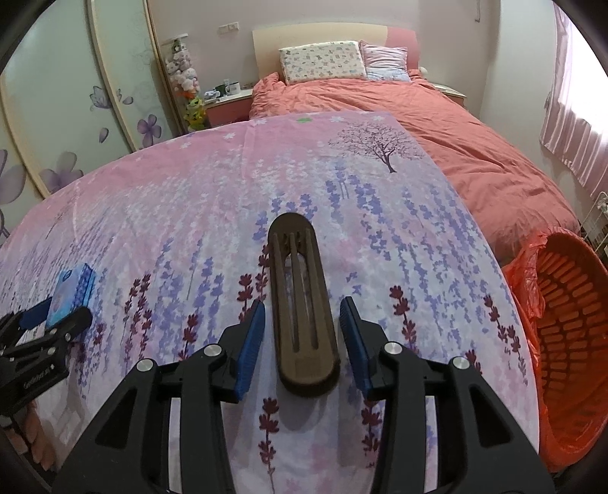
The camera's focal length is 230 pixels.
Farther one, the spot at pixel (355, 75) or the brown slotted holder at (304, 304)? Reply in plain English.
Of the pair the spot at pixel (355, 75) and the brown slotted holder at (304, 304), the one farther out is the spot at pixel (355, 75).
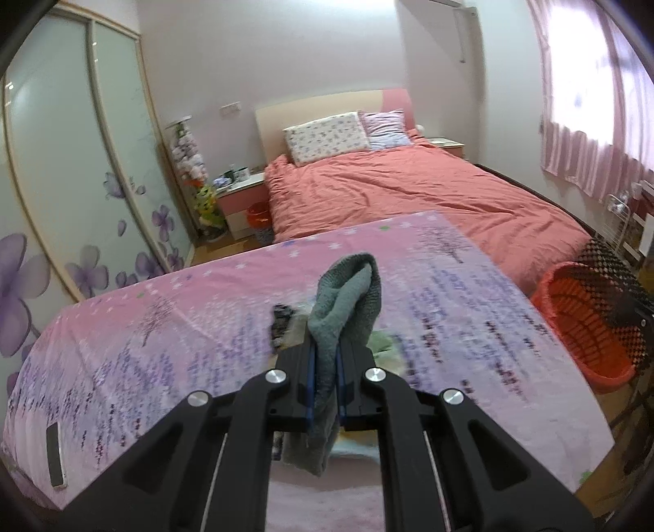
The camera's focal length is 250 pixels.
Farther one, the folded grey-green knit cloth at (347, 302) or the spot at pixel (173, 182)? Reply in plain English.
Of the pair the folded grey-green knit cloth at (347, 302) and the spot at pixel (173, 182), the one farther out is the spot at pixel (173, 182).
